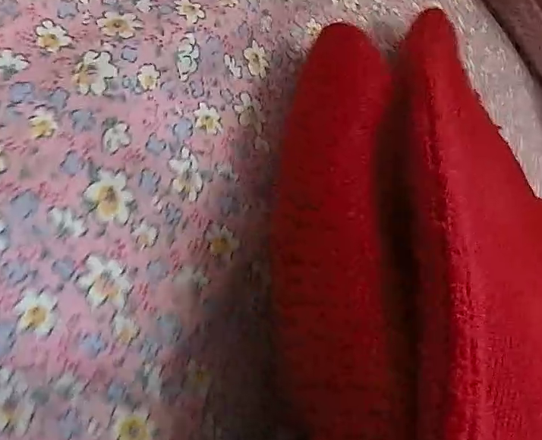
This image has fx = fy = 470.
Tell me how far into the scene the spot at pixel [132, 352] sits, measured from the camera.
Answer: approximately 9.8 cm
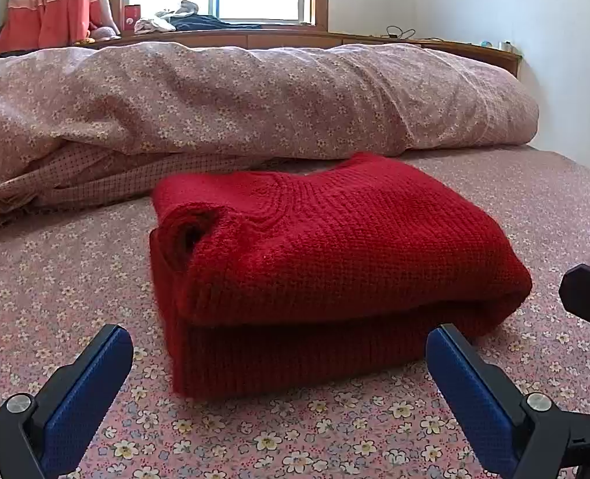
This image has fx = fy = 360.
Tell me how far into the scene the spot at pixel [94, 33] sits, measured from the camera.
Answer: approximately 170.6 cm
